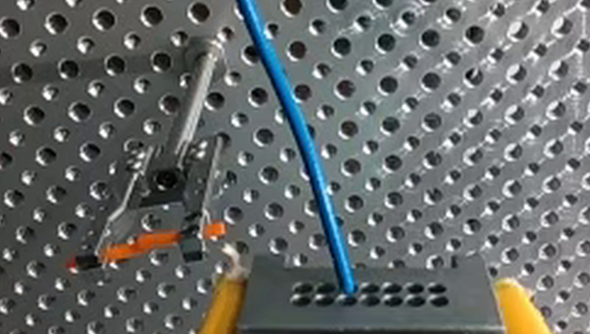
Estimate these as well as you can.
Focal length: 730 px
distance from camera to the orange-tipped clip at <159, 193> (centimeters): 22.5
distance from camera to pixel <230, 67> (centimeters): 33.4
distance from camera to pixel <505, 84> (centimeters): 33.7
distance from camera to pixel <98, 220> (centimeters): 19.7
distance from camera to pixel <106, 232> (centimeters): 19.2
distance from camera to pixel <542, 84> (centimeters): 33.8
